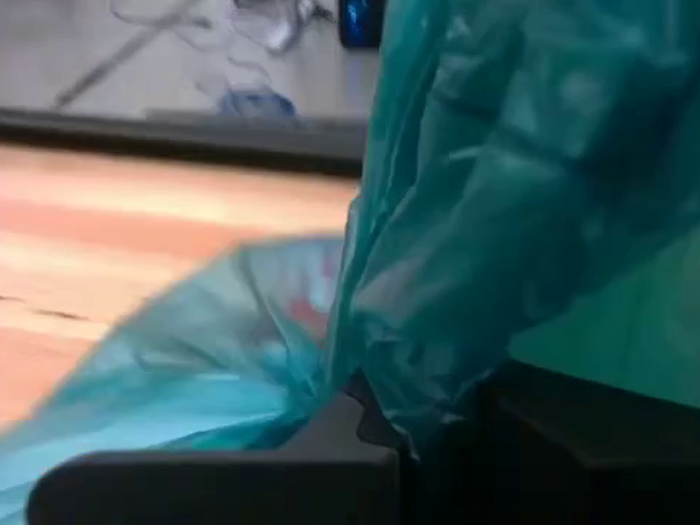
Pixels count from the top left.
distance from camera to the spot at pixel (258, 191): 12.1 in
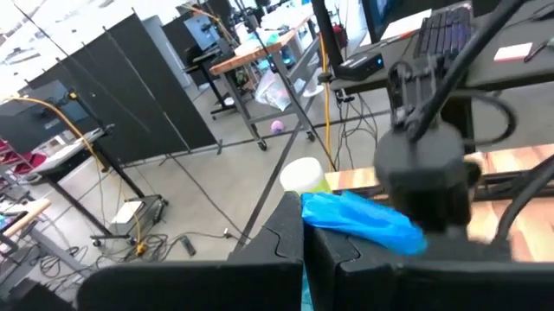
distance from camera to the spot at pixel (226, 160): 133.2 in
